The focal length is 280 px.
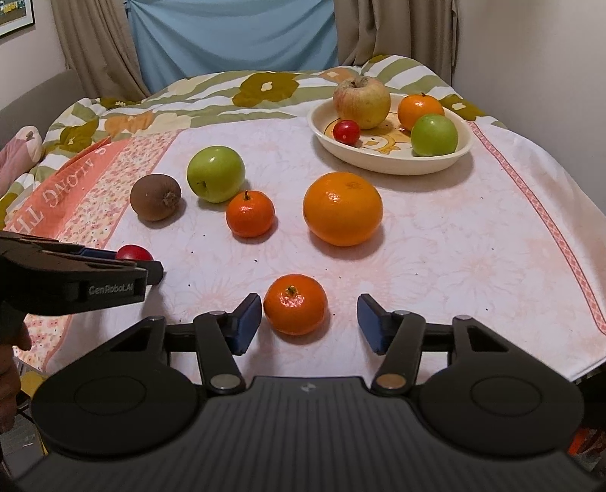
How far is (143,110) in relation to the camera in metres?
1.052

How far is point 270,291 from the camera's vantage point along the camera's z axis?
6.35 inches

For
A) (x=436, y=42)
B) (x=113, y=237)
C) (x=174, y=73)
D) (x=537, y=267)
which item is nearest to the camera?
(x=537, y=267)

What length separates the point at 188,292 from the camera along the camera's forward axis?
19.4 cm

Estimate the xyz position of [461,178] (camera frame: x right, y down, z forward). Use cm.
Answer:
(16.7, -6.1, 27.0)

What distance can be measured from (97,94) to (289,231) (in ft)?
5.796

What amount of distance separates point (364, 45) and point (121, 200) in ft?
4.083

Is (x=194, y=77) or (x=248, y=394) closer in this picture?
(x=248, y=394)

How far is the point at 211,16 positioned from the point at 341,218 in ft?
5.222

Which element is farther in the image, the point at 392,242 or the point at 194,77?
the point at 194,77

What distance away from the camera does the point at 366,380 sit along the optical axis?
143mm

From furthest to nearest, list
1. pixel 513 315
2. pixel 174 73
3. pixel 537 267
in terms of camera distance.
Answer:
pixel 174 73 > pixel 537 267 > pixel 513 315

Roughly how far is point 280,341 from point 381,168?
18.2cm

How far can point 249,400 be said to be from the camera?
0.051m

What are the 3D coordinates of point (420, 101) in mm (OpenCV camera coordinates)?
(139, -164, 301)

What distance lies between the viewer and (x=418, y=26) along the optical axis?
1.046m

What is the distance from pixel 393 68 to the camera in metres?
1.001

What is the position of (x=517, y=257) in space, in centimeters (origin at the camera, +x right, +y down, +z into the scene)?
(18.0, 1.9, 19.3)

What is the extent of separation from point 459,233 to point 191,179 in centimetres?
24.4

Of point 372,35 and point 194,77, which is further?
point 194,77

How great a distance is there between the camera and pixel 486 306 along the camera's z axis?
0.167 metres

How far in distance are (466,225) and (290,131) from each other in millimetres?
249

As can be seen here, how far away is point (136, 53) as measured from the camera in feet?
3.726
